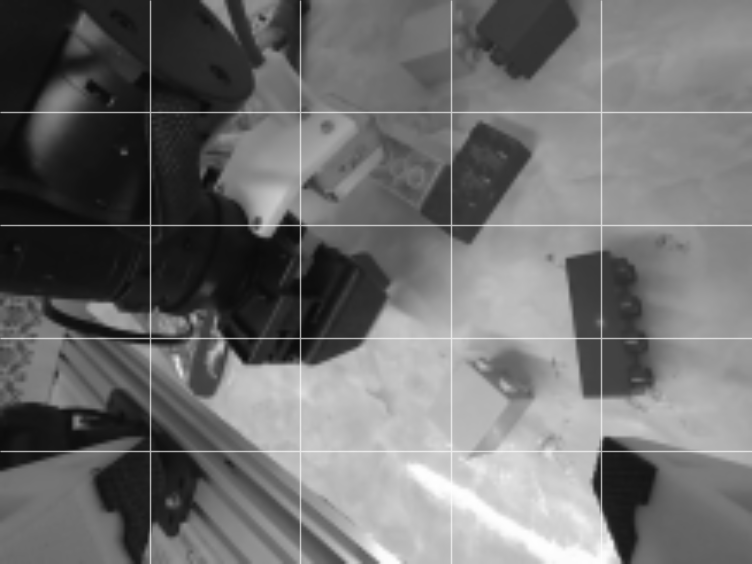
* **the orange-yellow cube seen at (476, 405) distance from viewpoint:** 22.8 cm
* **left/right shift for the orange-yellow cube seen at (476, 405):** 4.9 cm right
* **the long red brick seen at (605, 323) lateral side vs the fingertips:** Right
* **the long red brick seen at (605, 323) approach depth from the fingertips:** 10.1 cm
